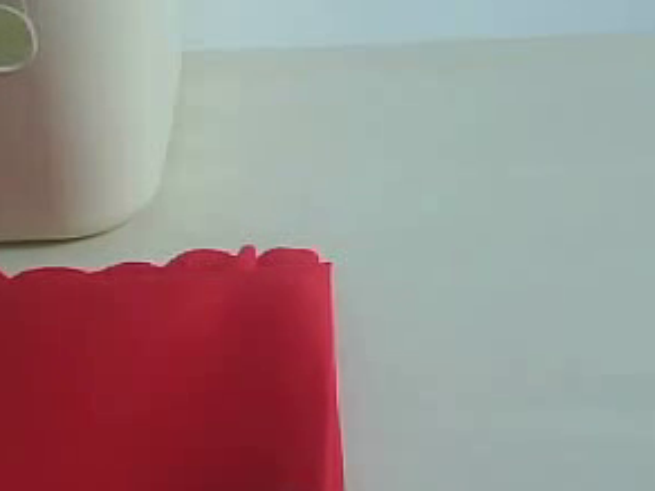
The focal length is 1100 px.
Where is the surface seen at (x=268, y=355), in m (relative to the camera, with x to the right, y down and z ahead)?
(-0.023, 0.042, 0.421)

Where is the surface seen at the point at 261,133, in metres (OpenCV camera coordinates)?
(-0.036, -0.061, 0.602)

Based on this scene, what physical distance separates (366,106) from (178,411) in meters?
0.279

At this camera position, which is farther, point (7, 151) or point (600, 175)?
point (600, 175)

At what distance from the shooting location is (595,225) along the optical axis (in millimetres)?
519

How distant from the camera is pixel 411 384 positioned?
42.4 cm

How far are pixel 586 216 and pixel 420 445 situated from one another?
0.578 ft

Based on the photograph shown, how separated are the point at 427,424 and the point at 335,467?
1.91 inches

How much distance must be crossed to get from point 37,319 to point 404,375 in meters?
0.153

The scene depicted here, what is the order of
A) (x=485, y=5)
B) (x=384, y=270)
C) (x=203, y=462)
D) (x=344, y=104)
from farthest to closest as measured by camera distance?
(x=485, y=5)
(x=344, y=104)
(x=384, y=270)
(x=203, y=462)

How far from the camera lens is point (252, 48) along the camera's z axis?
0.700m

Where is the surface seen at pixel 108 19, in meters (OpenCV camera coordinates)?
(-0.092, -0.095, 0.463)

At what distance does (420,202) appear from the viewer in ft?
1.767

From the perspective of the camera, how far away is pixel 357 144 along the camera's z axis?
59.0cm

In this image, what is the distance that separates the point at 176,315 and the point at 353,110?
0.218 m

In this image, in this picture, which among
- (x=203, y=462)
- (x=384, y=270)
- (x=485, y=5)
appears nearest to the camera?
(x=203, y=462)

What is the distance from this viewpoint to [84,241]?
1.692 feet

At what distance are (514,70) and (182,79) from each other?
19.6 centimetres

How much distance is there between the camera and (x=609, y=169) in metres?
0.562

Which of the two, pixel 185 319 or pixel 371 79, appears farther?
pixel 371 79

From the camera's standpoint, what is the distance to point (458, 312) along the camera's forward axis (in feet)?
1.517

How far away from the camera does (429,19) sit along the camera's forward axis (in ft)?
2.280
